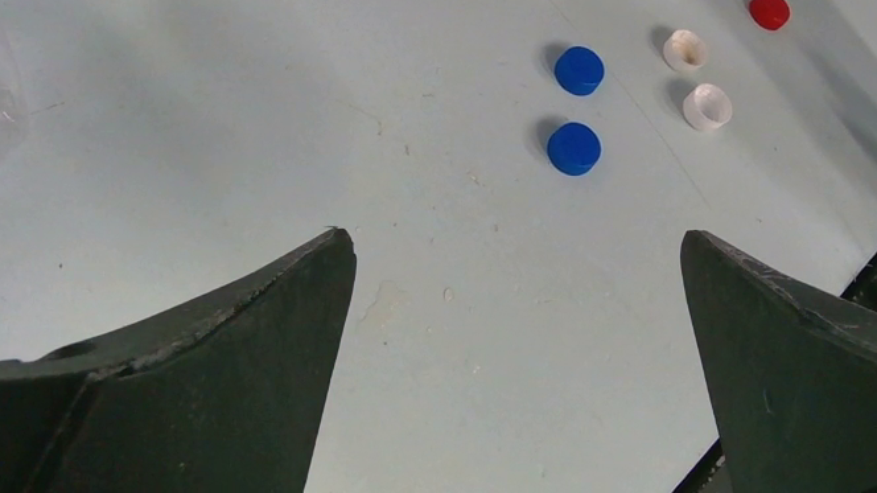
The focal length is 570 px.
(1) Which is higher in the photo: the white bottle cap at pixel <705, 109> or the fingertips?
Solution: The white bottle cap at pixel <705, 109>
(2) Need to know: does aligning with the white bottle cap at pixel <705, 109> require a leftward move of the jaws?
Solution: Nope
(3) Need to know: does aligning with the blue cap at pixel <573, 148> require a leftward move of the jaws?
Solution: Nope
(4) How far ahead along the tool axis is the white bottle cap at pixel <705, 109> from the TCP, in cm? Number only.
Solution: 20.4
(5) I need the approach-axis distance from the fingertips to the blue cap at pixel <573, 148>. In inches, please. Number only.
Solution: 5.5
